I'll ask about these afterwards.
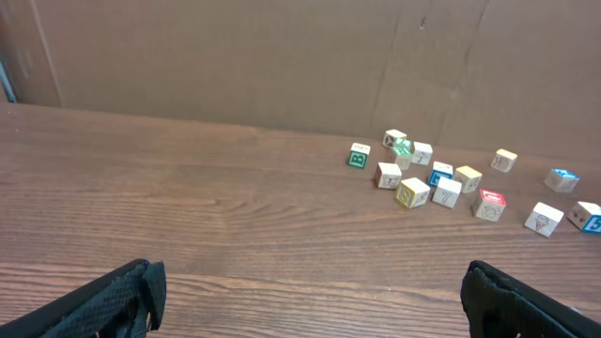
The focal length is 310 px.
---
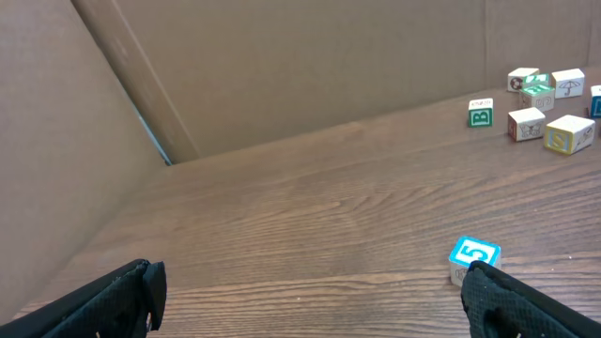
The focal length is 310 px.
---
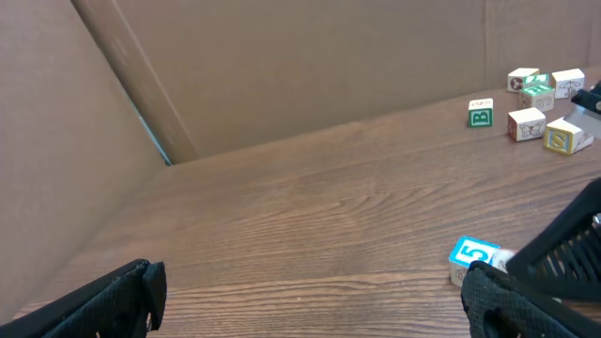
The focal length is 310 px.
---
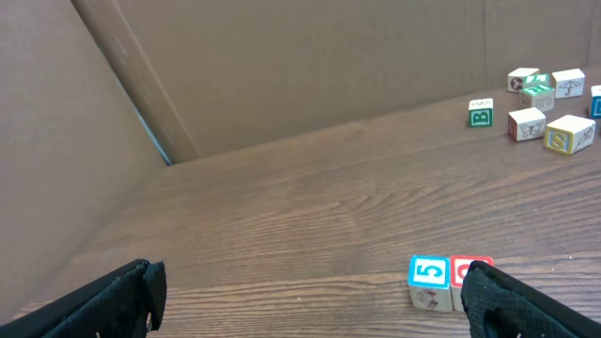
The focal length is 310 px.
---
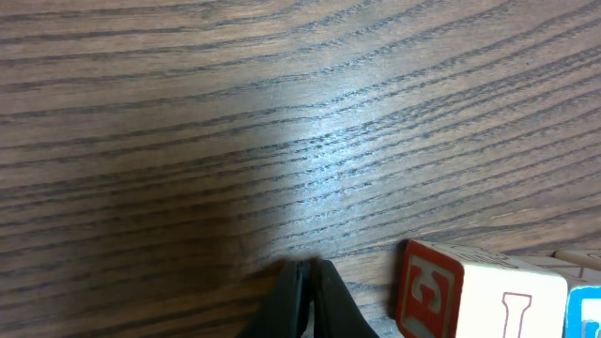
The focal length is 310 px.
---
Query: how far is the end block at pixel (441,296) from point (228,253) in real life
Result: Best guess: 6.2 centimeters.
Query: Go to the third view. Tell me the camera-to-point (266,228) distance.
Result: Point (266,228) sits about 41.0 centimeters away.
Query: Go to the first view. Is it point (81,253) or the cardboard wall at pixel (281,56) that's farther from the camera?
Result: The cardboard wall at pixel (281,56) is farther.
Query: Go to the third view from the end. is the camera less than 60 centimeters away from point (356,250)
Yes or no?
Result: yes
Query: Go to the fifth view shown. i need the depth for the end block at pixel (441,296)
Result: 8.0 centimeters or so.
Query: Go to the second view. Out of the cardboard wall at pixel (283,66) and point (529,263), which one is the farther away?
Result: The cardboard wall at pixel (283,66) lies farther out.
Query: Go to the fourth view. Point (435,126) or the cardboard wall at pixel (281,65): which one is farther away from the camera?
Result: The more distant is the cardboard wall at pixel (281,65).
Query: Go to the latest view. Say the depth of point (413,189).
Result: Roughly 10.4 centimeters.
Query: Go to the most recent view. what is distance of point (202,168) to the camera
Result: That's 9.4 centimeters.
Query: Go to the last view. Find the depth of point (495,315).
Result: Point (495,315) sits about 7.5 centimeters away.
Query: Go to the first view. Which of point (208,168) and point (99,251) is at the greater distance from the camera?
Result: Point (208,168), I'd say.
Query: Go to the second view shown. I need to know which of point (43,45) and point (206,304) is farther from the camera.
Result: The farther one is point (43,45).
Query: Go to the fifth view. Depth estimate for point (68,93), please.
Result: It's 8.8 centimeters away.
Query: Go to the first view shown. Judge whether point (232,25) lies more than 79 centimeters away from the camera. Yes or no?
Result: no
